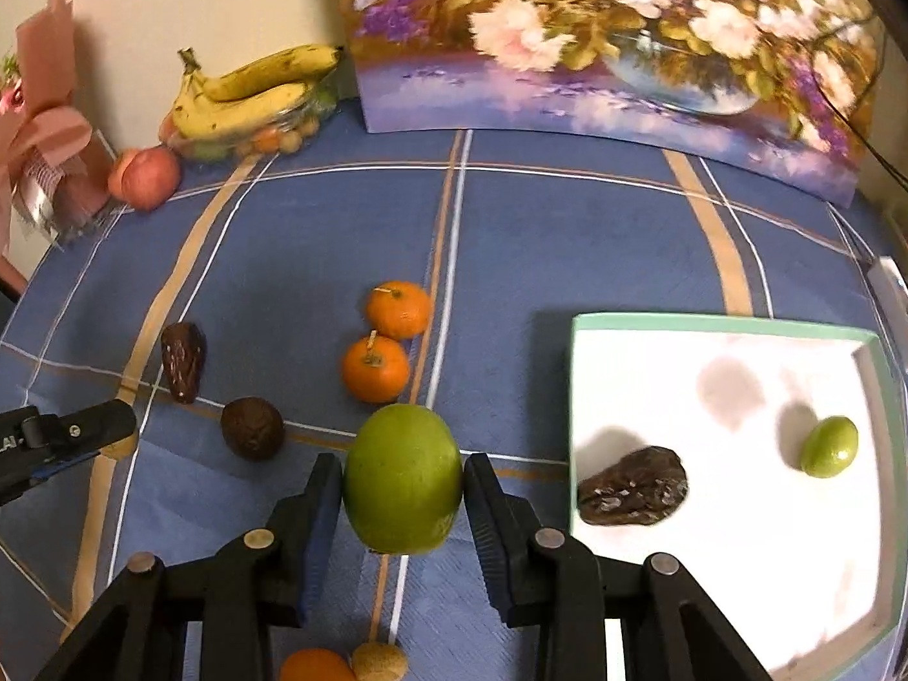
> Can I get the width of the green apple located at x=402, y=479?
Somewhere near 3.5 centimeters.
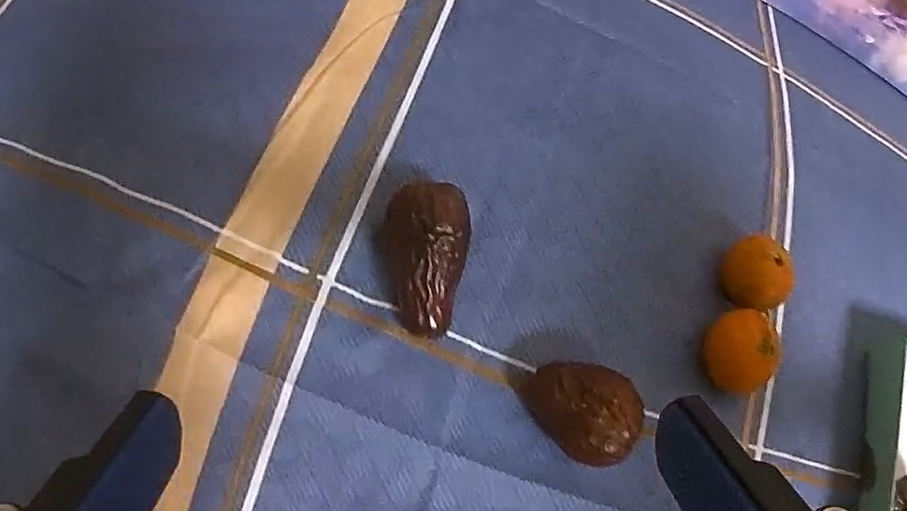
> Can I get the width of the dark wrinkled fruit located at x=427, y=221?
Somewhere near 2.8 centimeters.
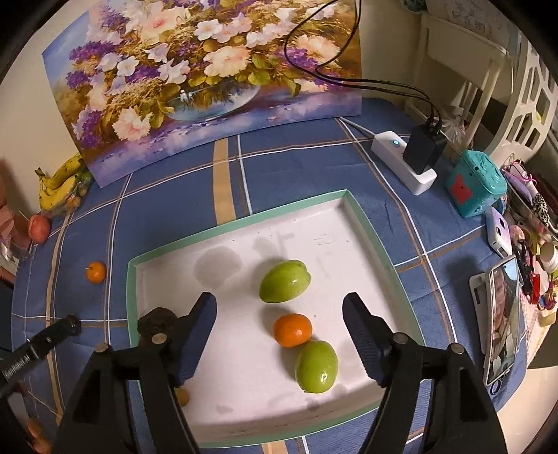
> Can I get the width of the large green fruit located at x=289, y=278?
Somewhere near 3.4 centimeters.
